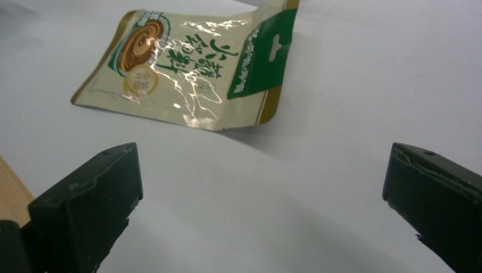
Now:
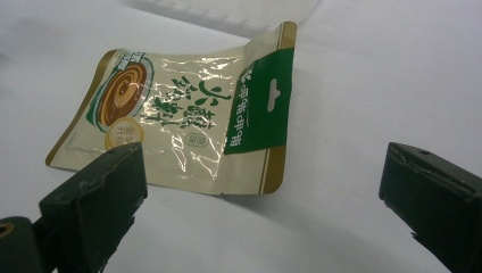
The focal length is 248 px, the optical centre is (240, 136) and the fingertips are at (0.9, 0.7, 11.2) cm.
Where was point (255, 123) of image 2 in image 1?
[257, 71]
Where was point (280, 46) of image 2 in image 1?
[285, 6]
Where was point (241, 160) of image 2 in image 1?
[242, 102]
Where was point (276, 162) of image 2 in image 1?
[272, 98]
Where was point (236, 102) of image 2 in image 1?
[243, 57]
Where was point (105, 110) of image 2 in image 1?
[125, 59]
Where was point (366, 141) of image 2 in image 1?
[357, 95]
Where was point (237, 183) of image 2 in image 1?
[237, 119]
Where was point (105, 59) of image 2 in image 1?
[126, 18]
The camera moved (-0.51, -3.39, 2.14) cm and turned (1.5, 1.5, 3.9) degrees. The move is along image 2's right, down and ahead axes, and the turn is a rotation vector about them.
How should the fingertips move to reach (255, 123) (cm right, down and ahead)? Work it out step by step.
Match in image 1: (257, 71)
Lens distortion: small
Without the rotation = (257, 71) rotated by (-1.5, -1.5, -3.9) degrees = (246, 77)
Shift in y = 77 - 123 = -46 px
Pixels from centre = 77 - 136 = -59 px
Depth = (focal length · move down - pixels from centre · move ahead) / shift = (248 · (-3.39) - (-59) · 2.14) / (-46) = (-840.72 - (-126.26)) / (-46) = -714.46 / (-46) = 15.5 cm
Right of the camera = (x - centre x) · depth / focal length = (255 - 240) · 15.5 / 248 = 0.9 cm
Down from the camera = (y - centre y) · depth / focal length = (123 - 136) · 15.5 / 248 = -0.8 cm
Offset = (right, down, depth) - fingertips = (0.9, -0.8, 15.5) - (0.9, 0.7, 11.2) = (0.0, -1.5, 4.3) cm
Between the fingers? no
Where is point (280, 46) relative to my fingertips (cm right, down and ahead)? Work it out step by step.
Match in image 1: (285, 6)
Lens distortion: small
Without the rotation = (285, 6) rotated by (-1.5, -1.5, -3.9) degrees = (269, 12)
Shift in y = 12 - 46 = -34 px
Pixels from centre = 12 - 136 = -124 px
Depth = (focal length · move down - pixels from centre · move ahead) / shift = (248 · (-3.39) - (-124) · 2.14) / (-34) = (-840.72 - (-265.36)) / (-34) = -575.36 / (-34) = 16.9 cm
Right of the camera = (x - centre x) · depth / focal length = (280 - 240) · 16.9 / 248 = 2.7 cm
Down from the camera = (y - centre y) · depth / focal length = (46 - 136) · 16.9 / 248 = -6.1 cm
Offset = (right, down, depth) - fingertips = (2.7, -6.1, 16.9) - (0.9, 0.7, 11.2) = (1.8, -6.8, 5.7) cm
Between the fingers? no
